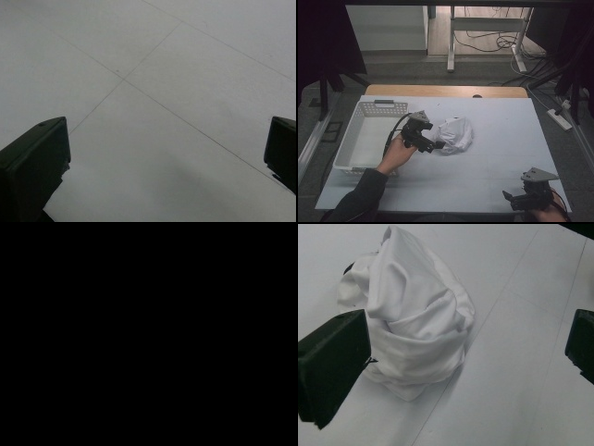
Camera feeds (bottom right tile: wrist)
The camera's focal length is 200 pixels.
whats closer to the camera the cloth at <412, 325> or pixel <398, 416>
the cloth at <412, 325>

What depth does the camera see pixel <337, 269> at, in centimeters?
roughly 25.5 cm

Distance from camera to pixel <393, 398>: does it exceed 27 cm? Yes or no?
no

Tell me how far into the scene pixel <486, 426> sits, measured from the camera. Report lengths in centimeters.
roughly 18.8 cm

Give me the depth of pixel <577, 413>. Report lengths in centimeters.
roughly 20.8 cm

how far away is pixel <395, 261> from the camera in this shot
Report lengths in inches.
roughly 5.5 in

